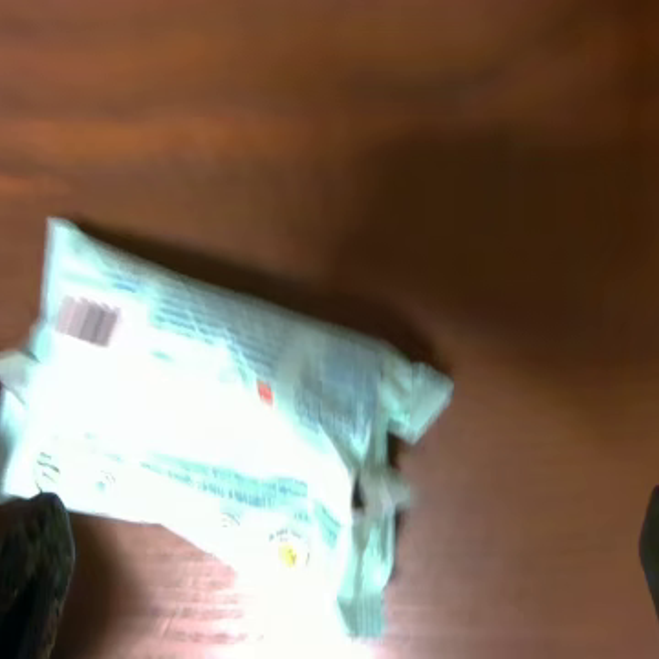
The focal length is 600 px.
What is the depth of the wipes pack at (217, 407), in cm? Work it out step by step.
Actual size ≈ 6.8 cm
Edges: (170, 530), (258, 301)
Apparent size = √((258 − 170)² + (530 − 301)²) = 245 px
Distance = focal length × actual size / apparent size = 600 × 6.8 / 245 = 16.7 cm
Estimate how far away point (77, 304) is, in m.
0.17
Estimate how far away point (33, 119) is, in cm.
19.1
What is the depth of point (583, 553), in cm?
17.2
